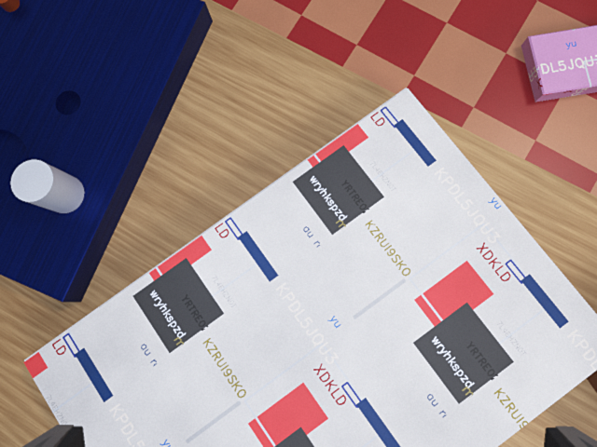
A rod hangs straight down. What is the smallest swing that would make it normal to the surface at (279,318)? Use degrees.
0 deg

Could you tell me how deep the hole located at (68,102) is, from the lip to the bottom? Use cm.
0.9cm

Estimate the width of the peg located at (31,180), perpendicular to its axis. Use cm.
2.0cm

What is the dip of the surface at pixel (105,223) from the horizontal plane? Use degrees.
90 deg

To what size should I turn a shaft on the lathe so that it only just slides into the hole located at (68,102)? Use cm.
1.4cm

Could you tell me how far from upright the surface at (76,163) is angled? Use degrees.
90 deg

